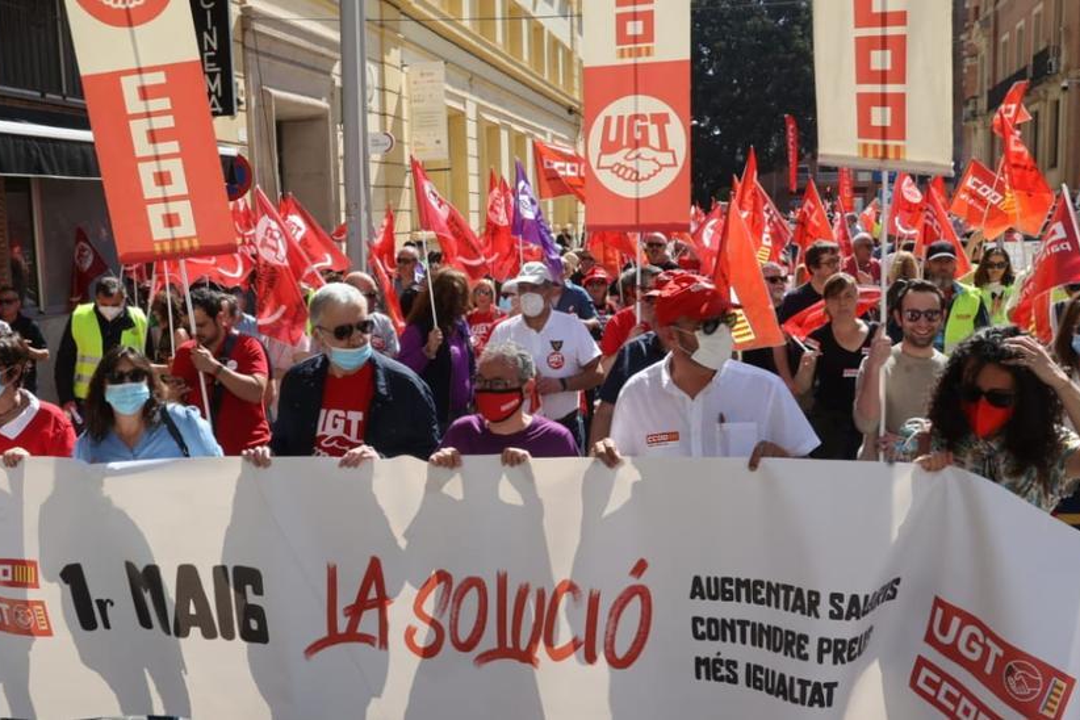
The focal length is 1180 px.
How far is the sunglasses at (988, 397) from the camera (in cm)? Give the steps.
Edge pixels: (962, 393), (1014, 399)
True span: about 15.5 cm
Span in the image = sqrt((1014 - 962)^2 + (399 - 393)^2) = 52 px
Distance = focal length * true span / span in the image = 1180 * 15.5 / 52 = 351.7 cm
